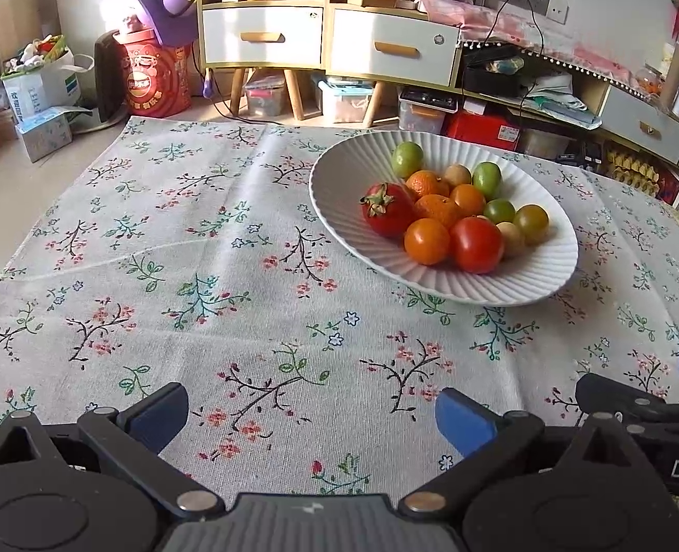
How far off is pixel x=454, y=198 from whoever took this picture? Report lengths in cm. Answer: 29
Which of pixel x=354, y=319 or pixel x=261, y=488 is the shorter distance from the camera? Answer: pixel x=261, y=488
How far would I have to move to get from pixel x=601, y=352 to pixel x=354, y=319 in a straight line? Report lengths in cm. Answer: 19
Checking: how far is pixel x=174, y=451 from pixel x=454, y=198? Report lengths in cm. Answer: 26
need distance pixel x=56, y=435 to pixel x=197, y=18
Report lengths in cm. Answer: 121
Compare pixel x=197, y=18 with pixel x=601, y=352: which one is closer to the camera? Answer: pixel x=601, y=352
Is the distance from the camera to pixel x=56, y=435 smaller than the distance from the camera to pixel x=174, y=451? True or false? Answer: True
